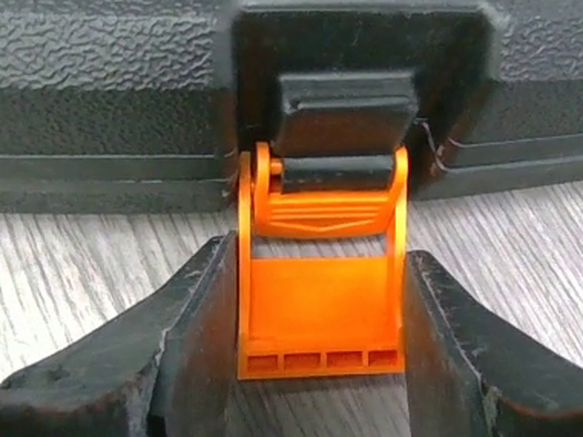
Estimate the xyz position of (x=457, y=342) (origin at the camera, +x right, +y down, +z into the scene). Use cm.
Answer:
(2.2, 1.6, 8.8)

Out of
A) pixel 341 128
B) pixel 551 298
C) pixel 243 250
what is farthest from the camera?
pixel 551 298

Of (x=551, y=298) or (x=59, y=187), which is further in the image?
(x=551, y=298)

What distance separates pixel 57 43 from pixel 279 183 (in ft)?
0.166

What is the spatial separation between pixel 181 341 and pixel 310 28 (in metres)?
0.051

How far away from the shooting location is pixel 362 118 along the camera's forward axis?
0.115m

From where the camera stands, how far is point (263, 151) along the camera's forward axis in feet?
0.417

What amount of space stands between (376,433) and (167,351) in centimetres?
7.5

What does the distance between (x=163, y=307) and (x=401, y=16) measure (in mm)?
59

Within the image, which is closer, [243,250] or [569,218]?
[243,250]

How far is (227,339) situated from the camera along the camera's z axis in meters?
0.123

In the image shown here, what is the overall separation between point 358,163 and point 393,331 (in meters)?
0.038

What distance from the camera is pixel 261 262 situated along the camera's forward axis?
141 millimetres

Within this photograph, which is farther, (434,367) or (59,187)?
(59,187)

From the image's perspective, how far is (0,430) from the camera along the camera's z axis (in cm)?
4.6

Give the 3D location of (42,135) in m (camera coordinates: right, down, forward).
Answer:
(-0.041, -0.014, 0.111)

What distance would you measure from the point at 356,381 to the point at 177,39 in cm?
8.7

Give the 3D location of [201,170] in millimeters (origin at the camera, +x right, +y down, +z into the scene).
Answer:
(-17, -9, 126)

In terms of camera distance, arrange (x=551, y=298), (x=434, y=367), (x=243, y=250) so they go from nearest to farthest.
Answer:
(x=434, y=367) < (x=243, y=250) < (x=551, y=298)

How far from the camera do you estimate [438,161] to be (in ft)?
0.436

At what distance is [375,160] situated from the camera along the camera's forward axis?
128 millimetres

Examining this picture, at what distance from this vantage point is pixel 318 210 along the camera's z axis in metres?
0.136

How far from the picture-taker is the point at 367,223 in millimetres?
141
